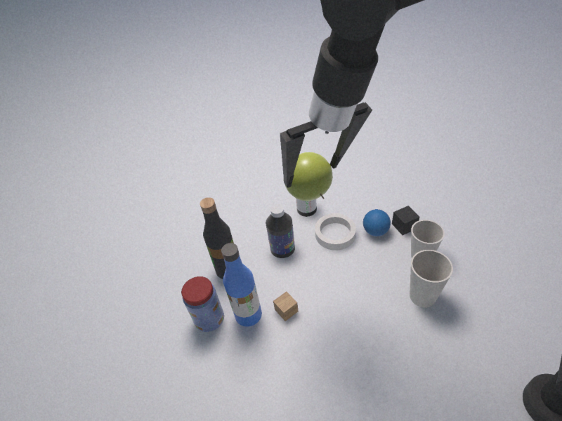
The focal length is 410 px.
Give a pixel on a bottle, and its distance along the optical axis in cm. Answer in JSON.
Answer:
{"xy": [280, 232], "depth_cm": 94.2}

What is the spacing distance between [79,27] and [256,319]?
6.623 feet

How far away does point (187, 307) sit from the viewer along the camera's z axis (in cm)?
82.6

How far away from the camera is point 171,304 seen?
950 mm

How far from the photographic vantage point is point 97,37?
6.734 ft

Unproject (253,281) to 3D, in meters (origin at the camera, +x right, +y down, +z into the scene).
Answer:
(-0.054, 0.140, 0.813)

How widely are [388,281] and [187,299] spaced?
44.4 centimetres

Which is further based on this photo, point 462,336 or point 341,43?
point 462,336

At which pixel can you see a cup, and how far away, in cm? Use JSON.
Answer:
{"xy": [430, 271], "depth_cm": 88.3}

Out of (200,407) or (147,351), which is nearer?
(200,407)

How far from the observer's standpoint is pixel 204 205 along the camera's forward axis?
32.70 inches

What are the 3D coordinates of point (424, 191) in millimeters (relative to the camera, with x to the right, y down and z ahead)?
(389, -52, 1123)

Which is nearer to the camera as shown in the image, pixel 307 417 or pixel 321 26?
pixel 307 417

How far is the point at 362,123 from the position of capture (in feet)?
1.98

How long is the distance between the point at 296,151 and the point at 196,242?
0.58 m

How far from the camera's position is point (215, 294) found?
839 millimetres

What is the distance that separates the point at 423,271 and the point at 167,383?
22.66 inches

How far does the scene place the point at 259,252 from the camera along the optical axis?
1029mm

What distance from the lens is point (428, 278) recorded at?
89.9cm

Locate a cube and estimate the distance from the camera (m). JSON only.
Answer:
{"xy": [285, 306], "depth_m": 0.877}

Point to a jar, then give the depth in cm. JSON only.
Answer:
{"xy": [202, 304], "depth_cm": 81.5}
